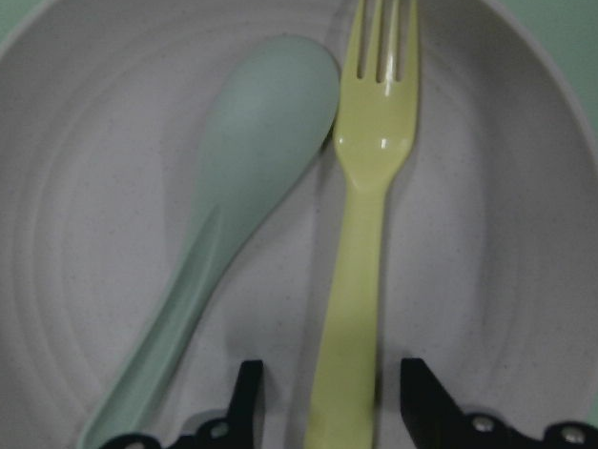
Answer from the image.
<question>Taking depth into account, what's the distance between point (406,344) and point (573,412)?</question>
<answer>0.051 m</answer>
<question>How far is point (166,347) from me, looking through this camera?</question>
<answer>0.151 m</answer>
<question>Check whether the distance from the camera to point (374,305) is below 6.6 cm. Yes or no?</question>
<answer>no</answer>
